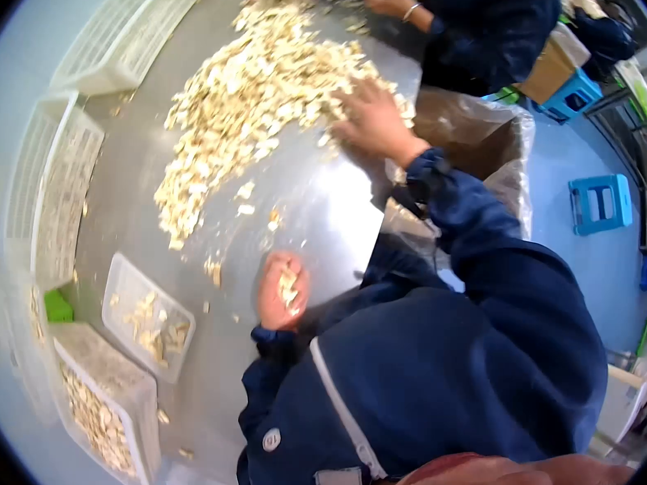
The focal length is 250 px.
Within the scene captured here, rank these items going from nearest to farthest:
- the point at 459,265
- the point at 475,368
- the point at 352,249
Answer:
the point at 475,368 < the point at 459,265 < the point at 352,249

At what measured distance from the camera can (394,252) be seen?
0.54 metres

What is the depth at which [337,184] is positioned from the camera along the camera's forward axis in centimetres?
43.1

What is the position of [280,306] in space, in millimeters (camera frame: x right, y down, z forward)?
(-68, 103, 393)

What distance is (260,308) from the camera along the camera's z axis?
40.0cm

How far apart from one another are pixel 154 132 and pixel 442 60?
0.70 m

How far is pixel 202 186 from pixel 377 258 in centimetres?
37.4

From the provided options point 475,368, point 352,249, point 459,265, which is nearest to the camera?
point 475,368

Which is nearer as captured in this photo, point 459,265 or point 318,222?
point 459,265

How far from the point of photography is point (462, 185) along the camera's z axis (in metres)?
0.31

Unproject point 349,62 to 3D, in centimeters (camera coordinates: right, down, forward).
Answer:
(5.0, -36.9, 42.4)

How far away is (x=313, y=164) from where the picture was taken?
43.4 centimetres

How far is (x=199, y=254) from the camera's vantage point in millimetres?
444

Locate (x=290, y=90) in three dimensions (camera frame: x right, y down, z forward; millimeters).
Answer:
(-65, -288, 416)

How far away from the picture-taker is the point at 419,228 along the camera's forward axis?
536 millimetres

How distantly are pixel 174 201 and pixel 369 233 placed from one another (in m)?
0.38

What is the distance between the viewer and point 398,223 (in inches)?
20.99

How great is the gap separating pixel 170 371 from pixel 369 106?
2.145 feet

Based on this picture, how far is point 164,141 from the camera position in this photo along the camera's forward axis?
0.46 meters

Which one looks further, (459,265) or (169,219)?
(169,219)

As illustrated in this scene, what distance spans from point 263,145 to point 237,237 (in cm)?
17.6

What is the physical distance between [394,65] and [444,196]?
0.35 m
